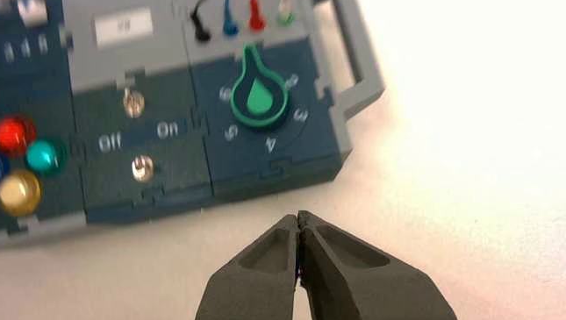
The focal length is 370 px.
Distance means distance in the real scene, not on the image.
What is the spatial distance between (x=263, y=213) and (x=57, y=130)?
0.630 feet

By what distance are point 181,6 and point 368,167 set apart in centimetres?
22.6

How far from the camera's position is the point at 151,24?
0.31 metres

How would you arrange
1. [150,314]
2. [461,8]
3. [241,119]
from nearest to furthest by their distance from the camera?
1. [241,119]
2. [150,314]
3. [461,8]

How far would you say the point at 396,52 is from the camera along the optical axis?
39.5 cm

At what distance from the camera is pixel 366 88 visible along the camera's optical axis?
29.6cm

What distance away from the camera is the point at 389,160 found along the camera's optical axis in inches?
14.61

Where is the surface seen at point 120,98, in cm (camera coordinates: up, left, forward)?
(5.0, 13.2, 29.9)

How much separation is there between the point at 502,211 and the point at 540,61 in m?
0.17

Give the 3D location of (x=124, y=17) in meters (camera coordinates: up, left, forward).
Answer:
(0.123, 0.136, 0.315)

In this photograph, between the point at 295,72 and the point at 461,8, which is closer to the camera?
the point at 295,72

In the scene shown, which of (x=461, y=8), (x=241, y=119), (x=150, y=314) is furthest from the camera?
(x=461, y=8)

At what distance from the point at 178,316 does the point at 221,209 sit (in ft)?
0.35

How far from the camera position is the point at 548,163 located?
1.201 ft

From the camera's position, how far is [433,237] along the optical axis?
0.35m

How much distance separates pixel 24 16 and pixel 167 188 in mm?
196

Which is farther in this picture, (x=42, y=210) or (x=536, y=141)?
(x=536, y=141)

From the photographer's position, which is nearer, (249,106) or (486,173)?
(249,106)

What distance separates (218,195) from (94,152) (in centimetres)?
10.5

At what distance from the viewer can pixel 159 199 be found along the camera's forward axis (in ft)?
0.92

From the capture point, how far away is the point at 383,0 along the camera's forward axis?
0.41 metres

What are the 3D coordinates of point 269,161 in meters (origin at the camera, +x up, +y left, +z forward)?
(-0.001, 0.010, 0.283)

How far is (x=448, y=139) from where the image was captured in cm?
37.4
